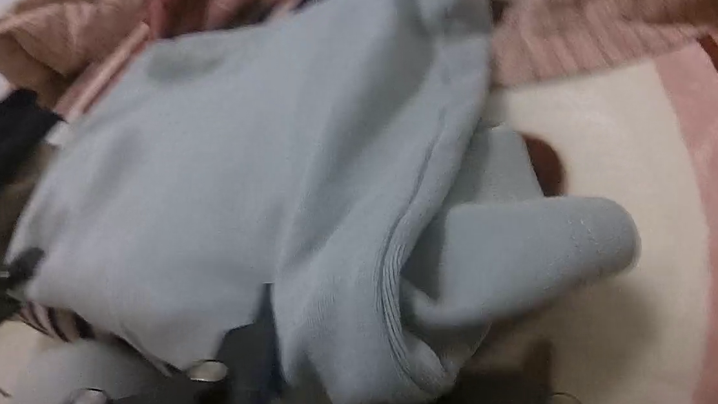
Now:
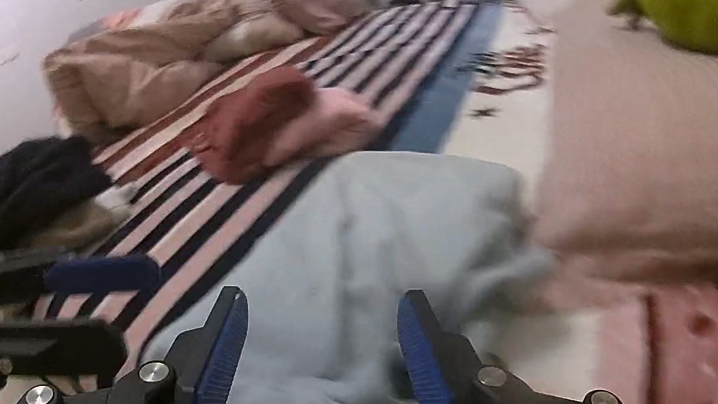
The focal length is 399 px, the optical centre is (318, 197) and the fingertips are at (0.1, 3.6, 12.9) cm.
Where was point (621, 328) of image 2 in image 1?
[693, 76]
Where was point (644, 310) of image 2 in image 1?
[708, 54]
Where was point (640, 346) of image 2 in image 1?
out of view
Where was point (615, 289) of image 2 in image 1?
[658, 32]
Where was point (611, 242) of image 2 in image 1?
out of view
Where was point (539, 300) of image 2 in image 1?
[564, 57]
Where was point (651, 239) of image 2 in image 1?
out of view
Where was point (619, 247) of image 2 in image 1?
out of view
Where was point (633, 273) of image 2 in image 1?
[673, 12]
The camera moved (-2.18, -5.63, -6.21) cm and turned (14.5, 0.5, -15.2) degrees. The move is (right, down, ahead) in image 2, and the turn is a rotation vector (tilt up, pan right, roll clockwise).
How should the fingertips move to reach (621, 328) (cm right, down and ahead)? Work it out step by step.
Same point in image 1: (693, 76)
Lens distortion: too large to triangulate
Depth: about 16.6 cm
Right of the camera: about 17.0 cm
Down from the camera: about 7.4 cm
From the fingertips = (right, down, depth) - fingertips = (17.0, 7.4, 16.6) - (0.1, 3.6, 12.9) = (16.9, 3.8, 3.7) cm
If I closed now, would that point be between the fingertips? no
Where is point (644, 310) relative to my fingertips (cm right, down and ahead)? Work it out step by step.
Same point in image 1: (708, 54)
Lens distortion: too large to triangulate
Depth: about 16.6 cm
Right of the camera: about 19.0 cm
Down from the camera: about 6.6 cm
From the fingertips = (right, down, depth) - fingertips = (19.0, 6.6, 16.6) - (0.1, 3.6, 12.9) = (18.9, 3.0, 3.7) cm
If I closed now, would that point be between the fingertips? no
